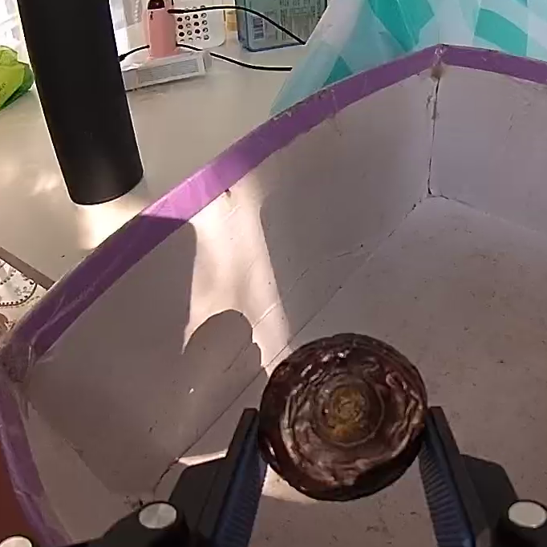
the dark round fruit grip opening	3.7 cm
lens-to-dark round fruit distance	11.0 cm
